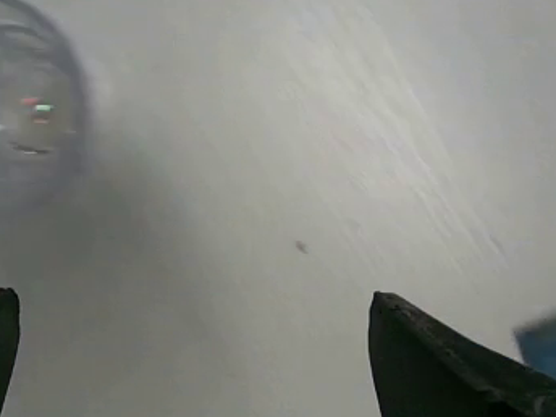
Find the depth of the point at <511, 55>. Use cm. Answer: The depth is 33.2 cm.
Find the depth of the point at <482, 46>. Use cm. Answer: The depth is 33.0 cm.
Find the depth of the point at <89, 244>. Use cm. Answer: The depth is 32.3 cm.
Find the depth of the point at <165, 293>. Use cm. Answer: The depth is 33.1 cm.
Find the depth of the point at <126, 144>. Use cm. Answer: The depth is 31.8 cm.
